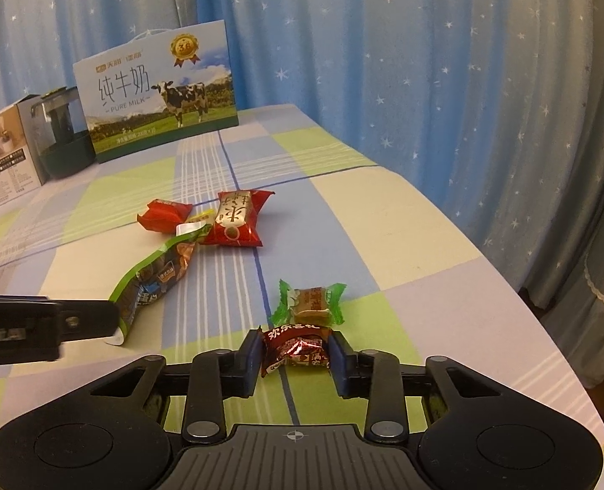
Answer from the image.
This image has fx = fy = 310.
> What's the front-to-back distance from the dark red foil-wrapped candy seen at (296, 351) to the spot at (461, 292), relative to the camera?
Options: 2.8 cm | 1.3 cm | 6.1 cm | 13.3 cm
6.1 cm
> Give the depth of the spot at (530, 206) relative to the camera.
Options: 48.0 cm | 76.5 cm
76.5 cm
> What's the distance from my viewpoint to the spot at (56, 140)?
Options: 21.6 cm | 30.9 cm | 44.2 cm
44.2 cm
> Which one is closer to the lens, the spot at (543, 291) or the spot at (476, 174), in this image?
Options: the spot at (543, 291) | the spot at (476, 174)
the spot at (476, 174)
